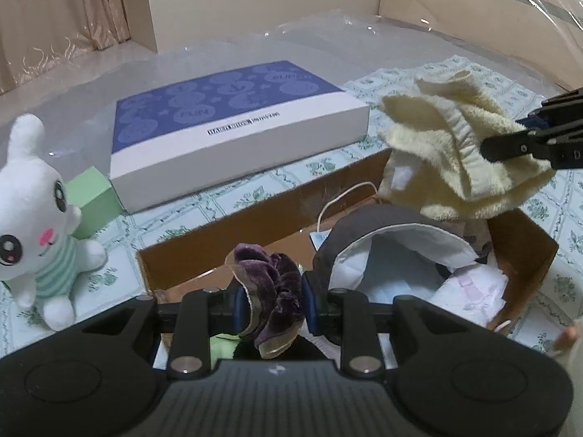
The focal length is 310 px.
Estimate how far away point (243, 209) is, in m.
0.260
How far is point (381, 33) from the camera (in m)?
1.021
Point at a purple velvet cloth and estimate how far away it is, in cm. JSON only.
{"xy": [274, 275], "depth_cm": 14.0}
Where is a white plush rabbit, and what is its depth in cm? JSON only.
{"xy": [19, 223], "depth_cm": 17.7}
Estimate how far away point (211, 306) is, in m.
0.100
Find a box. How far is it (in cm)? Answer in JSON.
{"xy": [187, 137], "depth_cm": 36.4}
